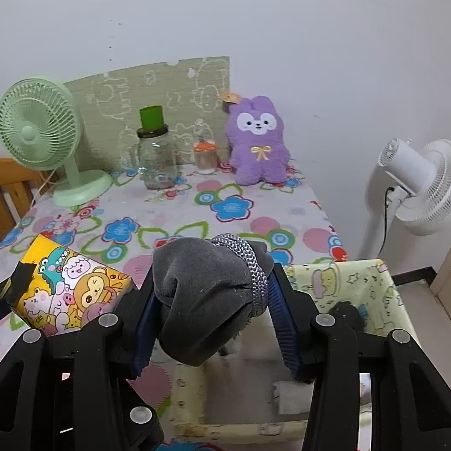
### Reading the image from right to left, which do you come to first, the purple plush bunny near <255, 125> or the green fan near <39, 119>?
the purple plush bunny

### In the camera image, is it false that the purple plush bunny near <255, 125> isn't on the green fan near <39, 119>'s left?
no

